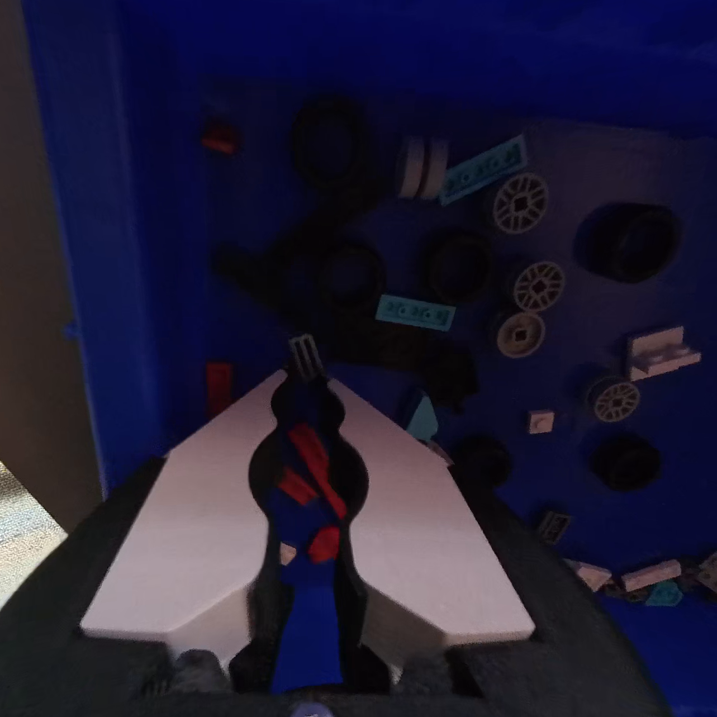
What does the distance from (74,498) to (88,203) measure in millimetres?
130

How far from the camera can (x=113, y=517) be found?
74mm

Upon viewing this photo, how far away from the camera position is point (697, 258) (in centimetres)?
15.8

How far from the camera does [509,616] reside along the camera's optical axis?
0.07 metres

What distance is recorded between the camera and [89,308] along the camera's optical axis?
3.62 inches

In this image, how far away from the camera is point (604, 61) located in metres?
0.10

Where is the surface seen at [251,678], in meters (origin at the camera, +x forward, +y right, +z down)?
(0.141, -0.039, 0.114)

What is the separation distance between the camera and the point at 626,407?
16.6cm

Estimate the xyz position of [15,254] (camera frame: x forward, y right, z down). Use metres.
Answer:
(0.129, -0.103, -0.030)

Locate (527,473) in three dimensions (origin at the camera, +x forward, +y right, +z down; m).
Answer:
(0.182, 0.065, 0.048)

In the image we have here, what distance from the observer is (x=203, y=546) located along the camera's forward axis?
0.231 feet

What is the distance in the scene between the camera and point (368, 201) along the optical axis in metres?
0.14

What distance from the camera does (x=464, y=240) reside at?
0.14m
